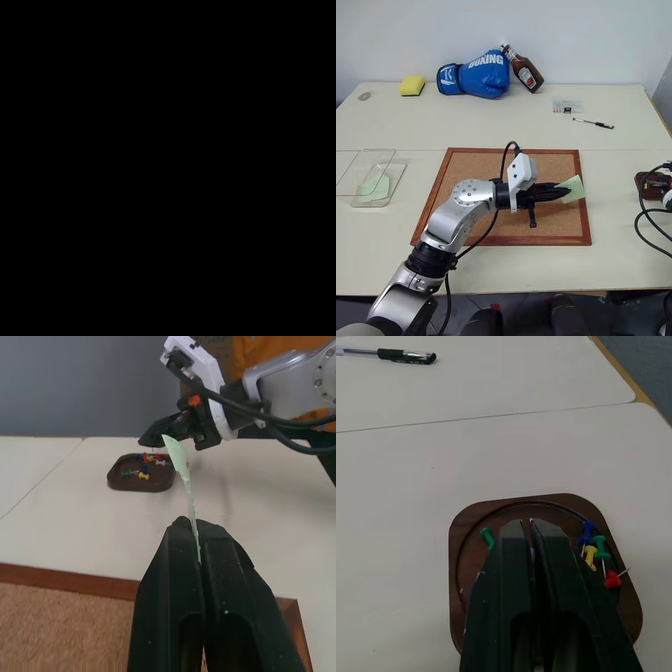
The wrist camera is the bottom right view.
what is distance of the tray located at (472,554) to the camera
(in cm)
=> ~15.9 centimeters
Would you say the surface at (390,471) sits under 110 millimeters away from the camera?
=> no
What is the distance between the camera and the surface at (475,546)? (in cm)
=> ~16.2 centimeters
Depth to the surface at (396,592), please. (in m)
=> ~0.155 meters
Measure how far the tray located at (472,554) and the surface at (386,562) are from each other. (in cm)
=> ~5.4 centimeters
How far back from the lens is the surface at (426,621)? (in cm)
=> ~14.5 centimeters
